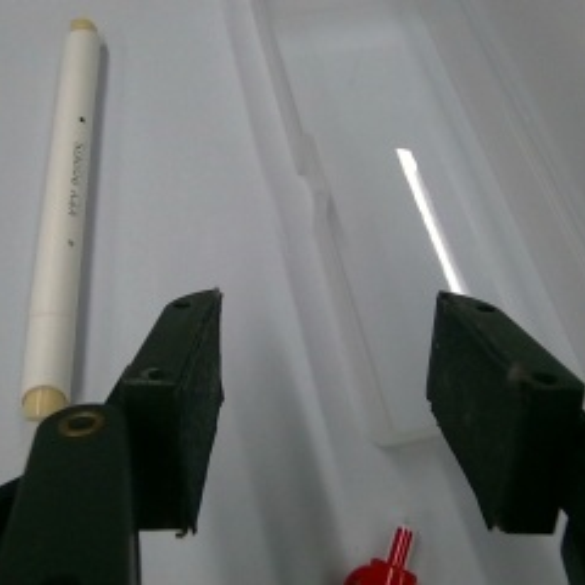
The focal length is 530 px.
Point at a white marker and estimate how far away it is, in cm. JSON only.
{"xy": [62, 213], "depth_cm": 16.2}
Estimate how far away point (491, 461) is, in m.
0.079
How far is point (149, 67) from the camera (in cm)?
20.1
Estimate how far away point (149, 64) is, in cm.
20.2
